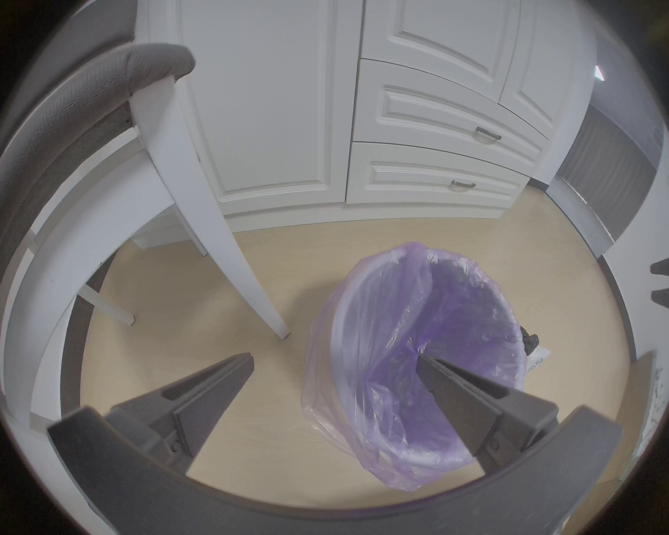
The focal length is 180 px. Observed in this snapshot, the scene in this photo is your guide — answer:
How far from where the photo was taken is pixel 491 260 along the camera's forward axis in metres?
0.530

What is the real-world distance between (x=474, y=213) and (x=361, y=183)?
0.547 metres

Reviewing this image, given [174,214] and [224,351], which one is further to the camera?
[174,214]

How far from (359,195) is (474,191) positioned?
44.2 cm

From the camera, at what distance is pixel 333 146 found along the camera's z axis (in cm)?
37.0

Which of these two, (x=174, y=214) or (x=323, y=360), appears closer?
(x=323, y=360)

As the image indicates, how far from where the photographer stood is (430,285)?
0.210 meters

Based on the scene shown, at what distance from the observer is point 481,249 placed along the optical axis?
1.824 feet

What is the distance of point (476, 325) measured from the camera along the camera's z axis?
19.7 centimetres

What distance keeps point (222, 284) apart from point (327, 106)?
0.494 m

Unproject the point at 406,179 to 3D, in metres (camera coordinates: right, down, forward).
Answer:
(0.207, -0.256, 0.467)

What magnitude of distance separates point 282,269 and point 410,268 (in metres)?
0.357

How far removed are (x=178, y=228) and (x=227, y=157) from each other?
0.320 m

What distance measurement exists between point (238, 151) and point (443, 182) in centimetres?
58.1

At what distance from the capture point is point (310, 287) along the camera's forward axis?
450 millimetres

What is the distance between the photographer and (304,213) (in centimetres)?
53.7

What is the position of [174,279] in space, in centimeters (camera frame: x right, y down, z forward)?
(-48.7, 3.4, 43.8)

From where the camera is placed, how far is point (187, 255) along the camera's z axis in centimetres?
48.9

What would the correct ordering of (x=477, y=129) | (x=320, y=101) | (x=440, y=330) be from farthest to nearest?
1. (x=477, y=129)
2. (x=320, y=101)
3. (x=440, y=330)

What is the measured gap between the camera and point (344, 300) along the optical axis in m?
0.172

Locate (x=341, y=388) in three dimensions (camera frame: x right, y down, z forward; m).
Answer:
(0.005, 0.094, 0.125)

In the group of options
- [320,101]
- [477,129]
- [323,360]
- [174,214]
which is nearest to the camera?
[323,360]
